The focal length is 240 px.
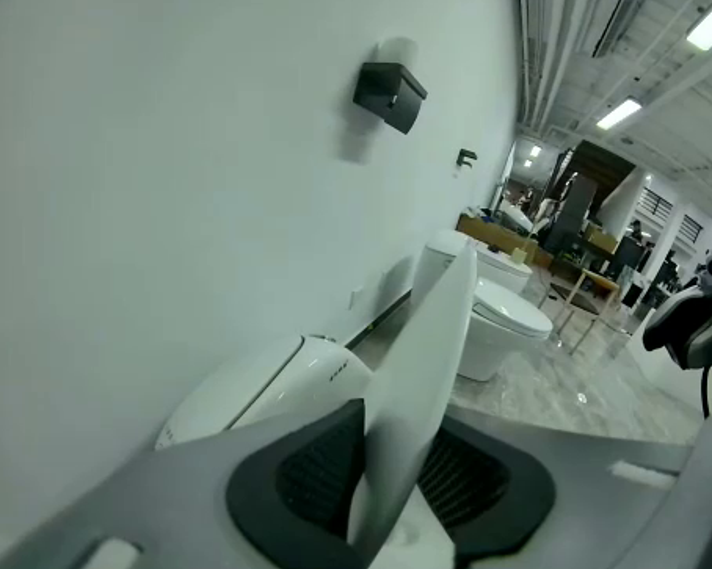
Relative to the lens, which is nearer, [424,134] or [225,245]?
[225,245]

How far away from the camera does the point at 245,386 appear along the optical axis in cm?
26.2

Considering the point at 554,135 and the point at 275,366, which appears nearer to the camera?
the point at 275,366

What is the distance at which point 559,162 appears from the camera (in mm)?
3959

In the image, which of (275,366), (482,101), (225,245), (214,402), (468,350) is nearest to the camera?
(214,402)

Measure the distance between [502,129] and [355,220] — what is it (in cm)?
303.0

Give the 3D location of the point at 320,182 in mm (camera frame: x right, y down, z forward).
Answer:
(-89, -248, 555)

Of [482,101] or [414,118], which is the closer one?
[414,118]

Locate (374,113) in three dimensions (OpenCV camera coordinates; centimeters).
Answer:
(3.8, -47.3, 57.2)

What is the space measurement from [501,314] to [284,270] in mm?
899

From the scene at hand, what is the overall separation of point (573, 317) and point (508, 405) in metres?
2.08

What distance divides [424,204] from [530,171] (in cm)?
542.3

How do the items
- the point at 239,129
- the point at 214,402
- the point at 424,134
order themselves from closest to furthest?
the point at 214,402 < the point at 239,129 < the point at 424,134

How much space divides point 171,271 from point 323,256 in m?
0.41

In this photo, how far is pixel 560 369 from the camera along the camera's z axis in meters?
1.30

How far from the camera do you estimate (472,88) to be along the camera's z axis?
104.6cm

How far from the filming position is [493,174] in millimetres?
2975

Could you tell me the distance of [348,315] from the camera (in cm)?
102.3

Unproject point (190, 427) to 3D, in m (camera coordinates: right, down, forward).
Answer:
(-0.190, 0.157, 0.219)

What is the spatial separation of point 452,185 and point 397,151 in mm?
938

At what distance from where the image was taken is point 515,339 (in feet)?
3.01

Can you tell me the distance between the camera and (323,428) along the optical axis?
0.09 m

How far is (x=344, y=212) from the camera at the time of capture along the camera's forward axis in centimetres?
68.3
